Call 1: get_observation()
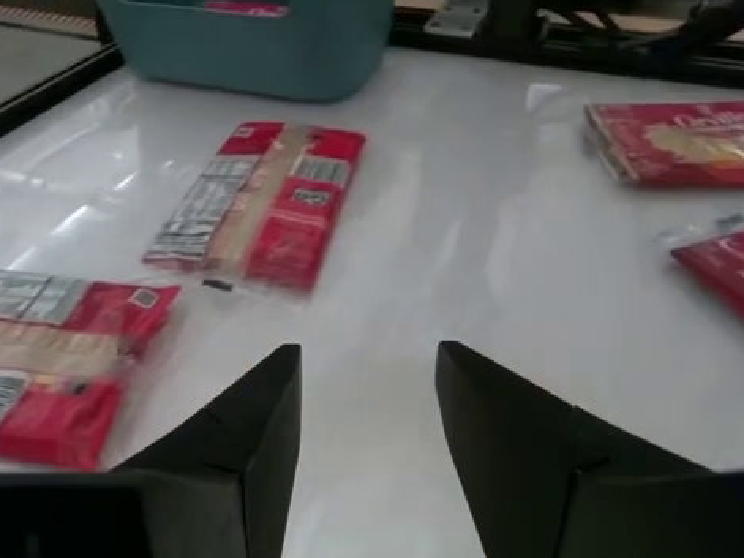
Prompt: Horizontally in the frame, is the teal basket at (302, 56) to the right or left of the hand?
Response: left

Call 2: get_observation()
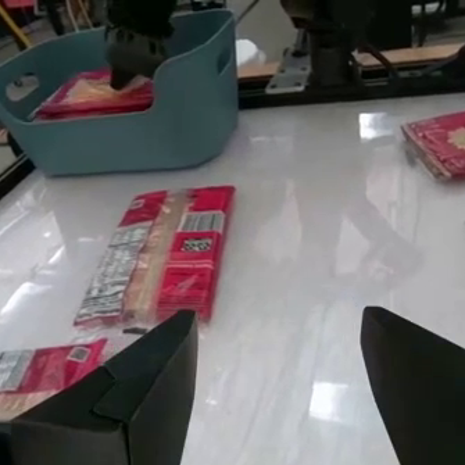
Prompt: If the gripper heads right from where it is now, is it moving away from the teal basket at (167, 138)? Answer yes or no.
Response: yes

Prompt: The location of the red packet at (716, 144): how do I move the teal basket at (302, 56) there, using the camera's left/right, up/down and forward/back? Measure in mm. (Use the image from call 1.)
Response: right by 287 mm, down by 85 mm, back by 57 mm

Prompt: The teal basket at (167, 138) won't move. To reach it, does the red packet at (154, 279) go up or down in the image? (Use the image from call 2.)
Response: up

